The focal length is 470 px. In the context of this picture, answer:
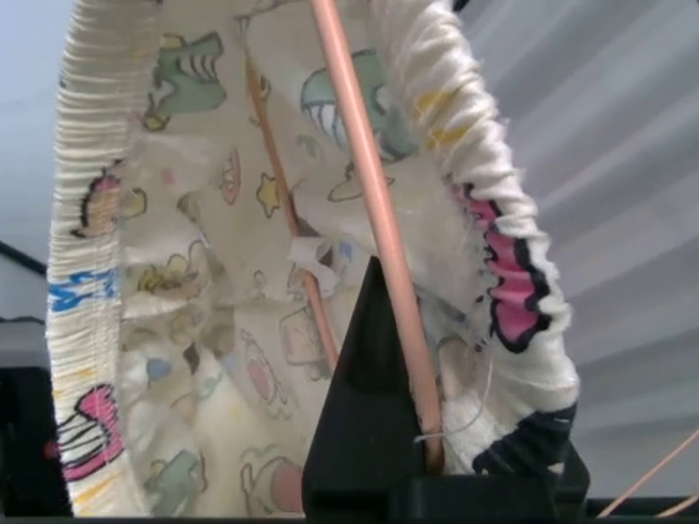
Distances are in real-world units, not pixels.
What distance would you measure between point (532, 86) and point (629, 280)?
0.558 metres

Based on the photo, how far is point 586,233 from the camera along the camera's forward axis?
1168 millimetres

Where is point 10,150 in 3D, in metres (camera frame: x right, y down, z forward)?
(-0.833, -0.275, 1.195)

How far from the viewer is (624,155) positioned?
1.037 m

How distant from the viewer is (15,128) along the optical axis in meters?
1.219

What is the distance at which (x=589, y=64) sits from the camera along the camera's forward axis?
107.5cm

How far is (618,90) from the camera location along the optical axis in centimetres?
102.6

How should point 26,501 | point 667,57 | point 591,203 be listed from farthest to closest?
point 591,203 → point 667,57 → point 26,501

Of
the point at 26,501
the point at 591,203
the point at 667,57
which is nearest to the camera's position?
the point at 26,501

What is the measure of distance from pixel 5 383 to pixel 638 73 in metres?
1.337

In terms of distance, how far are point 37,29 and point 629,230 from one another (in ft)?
5.461

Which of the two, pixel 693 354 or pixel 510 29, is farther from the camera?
pixel 510 29

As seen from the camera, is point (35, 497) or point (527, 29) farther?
point (527, 29)

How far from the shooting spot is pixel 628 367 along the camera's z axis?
114.2cm

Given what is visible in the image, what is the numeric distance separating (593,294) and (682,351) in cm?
24.1

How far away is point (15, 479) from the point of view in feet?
2.403

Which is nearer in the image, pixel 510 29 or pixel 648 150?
pixel 648 150

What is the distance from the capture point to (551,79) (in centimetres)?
117.1

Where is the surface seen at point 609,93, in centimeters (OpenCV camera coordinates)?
(59.7, -38.7, 104.4)

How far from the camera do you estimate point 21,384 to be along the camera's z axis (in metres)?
0.785

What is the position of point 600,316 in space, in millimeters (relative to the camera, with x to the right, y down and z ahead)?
(651, 141, 1182)

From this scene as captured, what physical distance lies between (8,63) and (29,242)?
1.745 ft

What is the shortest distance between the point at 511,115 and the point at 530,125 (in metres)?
0.068
